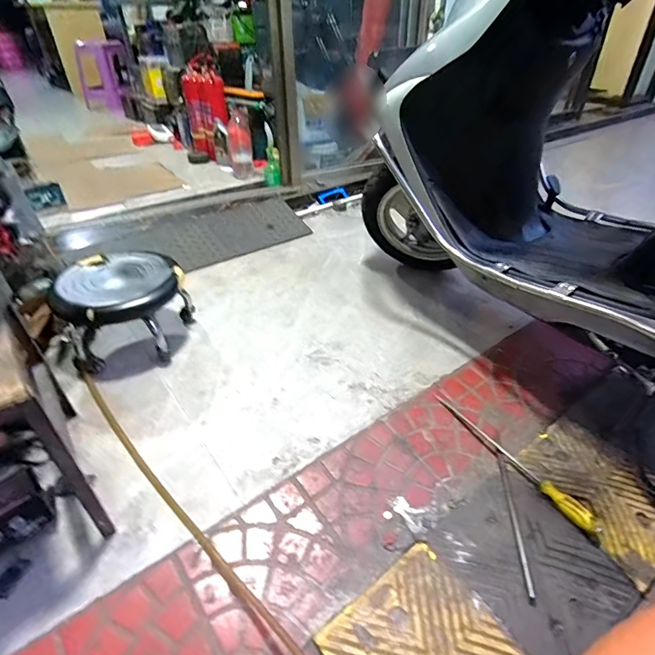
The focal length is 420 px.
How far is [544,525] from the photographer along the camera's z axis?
2.558 feet

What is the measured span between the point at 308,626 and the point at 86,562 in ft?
1.31

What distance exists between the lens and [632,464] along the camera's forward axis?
88.7 centimetres

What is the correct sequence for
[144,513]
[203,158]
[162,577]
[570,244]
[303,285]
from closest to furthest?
[162,577]
[144,513]
[570,244]
[303,285]
[203,158]

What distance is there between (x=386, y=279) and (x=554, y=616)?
104.6 cm

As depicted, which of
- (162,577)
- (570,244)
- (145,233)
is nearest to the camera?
(162,577)

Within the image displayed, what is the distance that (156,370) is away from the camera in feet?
3.69

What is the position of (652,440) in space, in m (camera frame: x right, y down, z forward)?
(0.742, 0.258, 0.934)

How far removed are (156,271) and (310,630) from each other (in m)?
0.91

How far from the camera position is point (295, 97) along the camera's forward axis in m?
1.86

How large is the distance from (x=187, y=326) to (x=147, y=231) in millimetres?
585

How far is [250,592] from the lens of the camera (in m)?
0.69

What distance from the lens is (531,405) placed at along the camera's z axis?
103.8 centimetres

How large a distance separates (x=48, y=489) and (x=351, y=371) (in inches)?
26.92

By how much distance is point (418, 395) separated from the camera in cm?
103.6

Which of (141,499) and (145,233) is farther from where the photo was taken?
(145,233)

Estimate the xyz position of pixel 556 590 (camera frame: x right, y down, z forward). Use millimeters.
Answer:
(394, 452, 703)

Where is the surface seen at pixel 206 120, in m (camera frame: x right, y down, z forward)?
(-0.637, -1.093, 2.264)

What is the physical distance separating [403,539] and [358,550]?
8.7cm

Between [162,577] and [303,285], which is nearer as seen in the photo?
[162,577]

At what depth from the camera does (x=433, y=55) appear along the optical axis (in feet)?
3.11

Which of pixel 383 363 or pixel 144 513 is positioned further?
pixel 383 363

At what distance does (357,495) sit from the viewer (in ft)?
2.77
